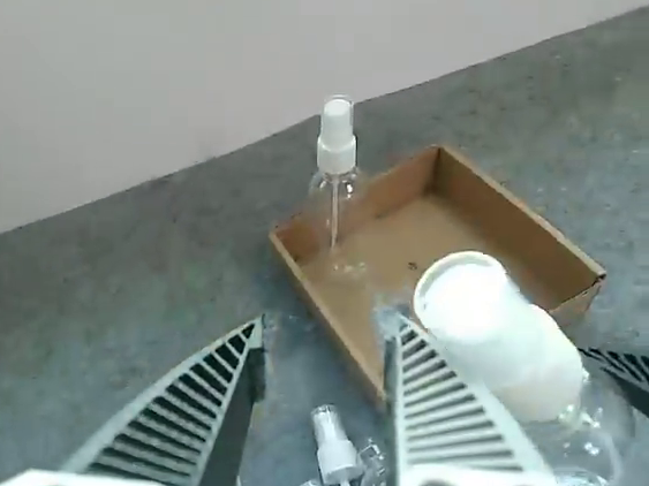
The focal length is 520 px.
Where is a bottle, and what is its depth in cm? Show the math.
Location: (338, 185)
Endpoints: (309, 187), (365, 187)
Size in the image = 365 - 309 = 56 px
True size: about 3.6 cm
Distance = focal length * true size / size in the image = 520 * 3.6 / 56 = 33.4 cm
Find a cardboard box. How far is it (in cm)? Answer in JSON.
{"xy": [435, 207], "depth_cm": 41.3}
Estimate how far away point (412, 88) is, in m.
0.516
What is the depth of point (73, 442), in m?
0.352
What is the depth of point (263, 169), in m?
0.483
